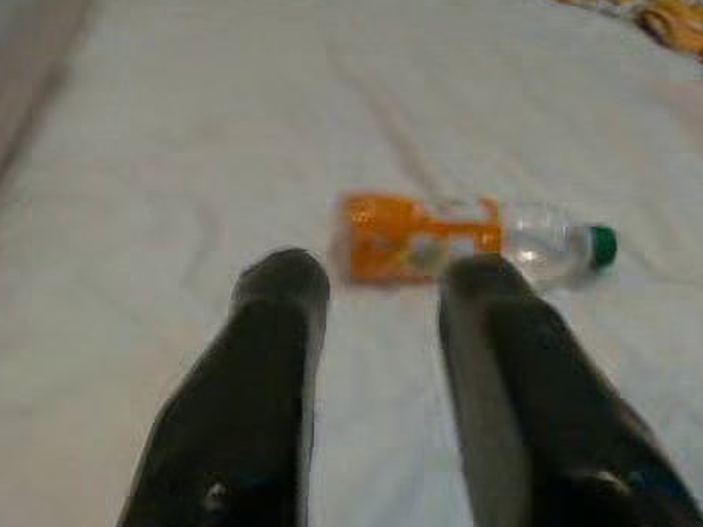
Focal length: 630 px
> I'd like to know the distance between pixel x=40, y=336 and the green cap near x=604, y=247. Tell me briefly.
Roughly 0.358 metres.
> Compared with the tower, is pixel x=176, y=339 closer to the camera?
I can't spot any tower.
